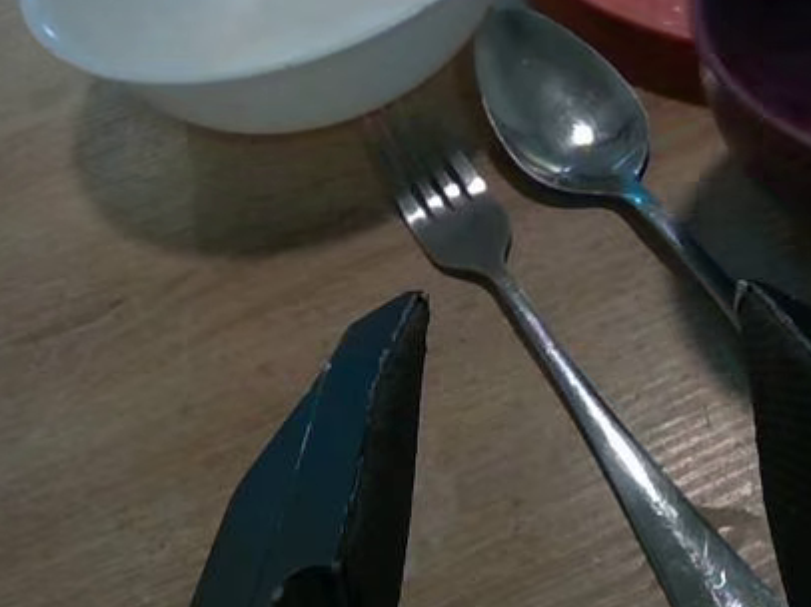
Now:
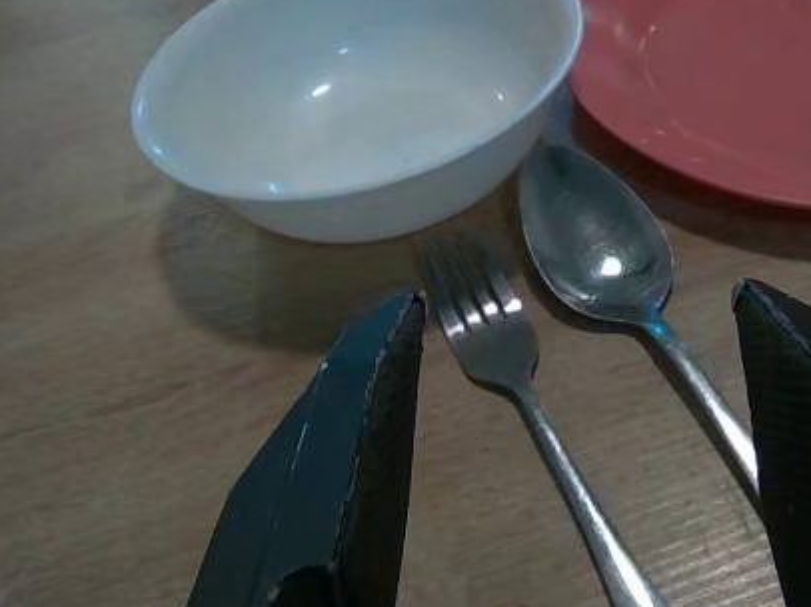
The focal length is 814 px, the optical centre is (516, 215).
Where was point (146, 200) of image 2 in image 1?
[55, 107]
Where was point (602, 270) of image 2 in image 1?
[572, 140]
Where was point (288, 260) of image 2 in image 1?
[224, 158]
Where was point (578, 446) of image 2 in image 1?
[562, 329]
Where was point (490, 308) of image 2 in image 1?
[452, 191]
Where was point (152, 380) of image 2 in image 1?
[84, 299]
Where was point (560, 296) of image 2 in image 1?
[529, 171]
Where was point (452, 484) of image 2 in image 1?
[429, 380]
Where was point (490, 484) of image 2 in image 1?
[471, 376]
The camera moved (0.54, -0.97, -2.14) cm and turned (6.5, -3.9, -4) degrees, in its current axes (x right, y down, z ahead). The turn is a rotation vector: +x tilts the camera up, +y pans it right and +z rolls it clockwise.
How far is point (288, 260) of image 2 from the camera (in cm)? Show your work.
In image 1: (224, 158)
Lens distortion: small
With the camera's turn undone = (224, 158) rotated by (-6.5, 3.9, 4) degrees = (287, 233)
Shift in y = 233 − 260 = -27 px
Pixels from centre = 233 − 215 = 18 px
Depth = (focal length × move down − pixels from centre × move ahead) / shift = (814 × (-0.97) − 18 × (-2.14)) / (-27) = (-789.58 − (-38.52)) / (-27) = -751.06 / (-27) = 27.8 cm
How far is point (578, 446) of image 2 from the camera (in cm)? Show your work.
In image 1: (562, 329)
Lens distortion: small
With the camera's turn undone = (562, 329) rotated by (-6.5, 3.9, 4) degrees = (608, 431)
Shift in x = 608 − 578 = 30 px
Pixels from centre = 608 − 516 = 92 px
Depth = (focal length × move right − pixels from centre × move ahead) / shift = (814 × 0.54 − 92 × (-2.14)) / 30 = (439.56 − (-196.88)) / 30 = 636.44 / 30 = 21.2 cm
